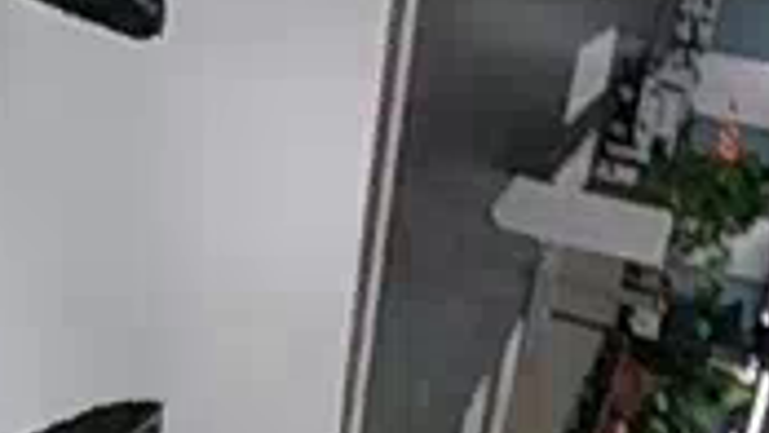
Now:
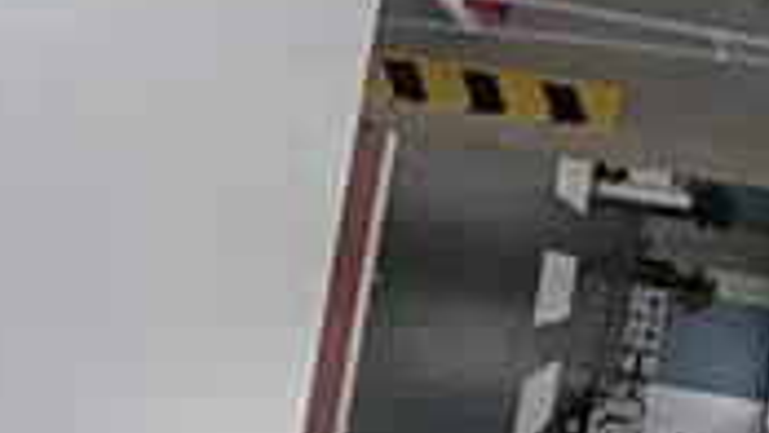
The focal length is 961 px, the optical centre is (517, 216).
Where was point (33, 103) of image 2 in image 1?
out of view
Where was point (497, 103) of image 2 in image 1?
out of view
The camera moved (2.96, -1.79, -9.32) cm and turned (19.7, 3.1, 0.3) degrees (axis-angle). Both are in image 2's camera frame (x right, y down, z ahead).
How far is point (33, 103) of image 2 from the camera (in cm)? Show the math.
Same point in image 1: out of view, so can't triangulate
Estimated depth ≈ 31.9 cm
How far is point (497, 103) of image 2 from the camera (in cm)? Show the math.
Same point in image 1: out of view, so can't triangulate
Estimated depth ≈ 218.5 cm
